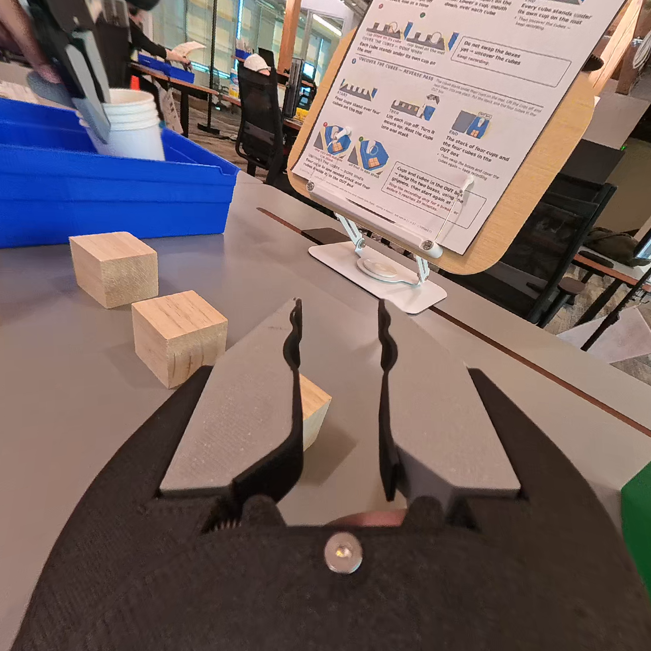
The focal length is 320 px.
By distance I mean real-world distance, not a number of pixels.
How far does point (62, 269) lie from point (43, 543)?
27.8 cm

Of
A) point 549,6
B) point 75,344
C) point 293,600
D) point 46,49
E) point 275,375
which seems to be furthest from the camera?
point 549,6

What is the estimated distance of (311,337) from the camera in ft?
1.184

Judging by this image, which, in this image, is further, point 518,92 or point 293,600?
point 518,92

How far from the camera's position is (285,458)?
70 mm

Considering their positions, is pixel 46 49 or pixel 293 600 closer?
pixel 293 600

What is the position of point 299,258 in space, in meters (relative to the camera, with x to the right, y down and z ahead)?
(-0.041, -0.110, 0.529)

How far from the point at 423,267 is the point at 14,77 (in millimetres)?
1460

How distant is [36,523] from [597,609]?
233mm

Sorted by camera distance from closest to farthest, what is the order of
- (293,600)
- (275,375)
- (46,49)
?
1. (293,600)
2. (275,375)
3. (46,49)

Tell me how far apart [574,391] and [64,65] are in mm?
677

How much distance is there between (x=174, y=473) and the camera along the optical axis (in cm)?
6.6

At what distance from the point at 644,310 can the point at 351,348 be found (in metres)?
5.686

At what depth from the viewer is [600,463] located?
1.023ft

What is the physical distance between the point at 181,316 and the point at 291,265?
268mm

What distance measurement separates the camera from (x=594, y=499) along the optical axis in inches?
2.28

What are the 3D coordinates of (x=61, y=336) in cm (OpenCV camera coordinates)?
(-21.5, 0.9, 27.4)

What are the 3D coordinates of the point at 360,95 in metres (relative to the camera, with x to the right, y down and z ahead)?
(0.049, -0.313, 0.440)

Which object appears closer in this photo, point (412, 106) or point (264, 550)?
point (264, 550)

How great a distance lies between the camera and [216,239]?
50.4 centimetres

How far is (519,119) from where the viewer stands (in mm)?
351

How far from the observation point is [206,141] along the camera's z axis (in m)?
4.962

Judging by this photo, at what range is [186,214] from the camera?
0.462m
